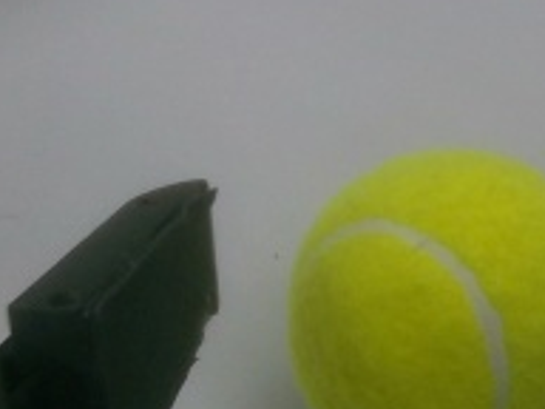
(1) Between the tennis ball seen at x=452, y=311 and the point at x=21, y=18, what's the distance?
Solution: The Euclidean distance from the tennis ball seen at x=452, y=311 to the point at x=21, y=18 measures 22.9 centimeters.
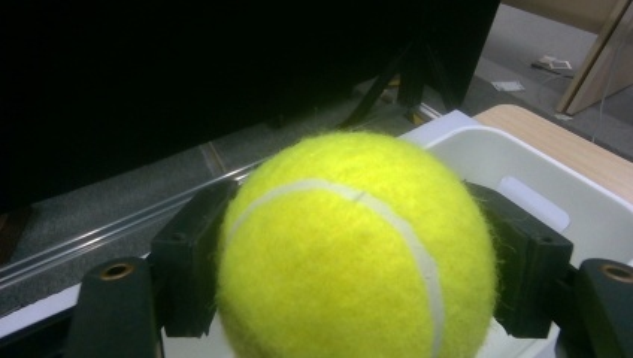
(2) Between the point at x=608, y=251 and the point at x=206, y=117, what's the distance?
Solution: The Euclidean distance from the point at x=608, y=251 to the point at x=206, y=117 measures 97.7 centimeters.
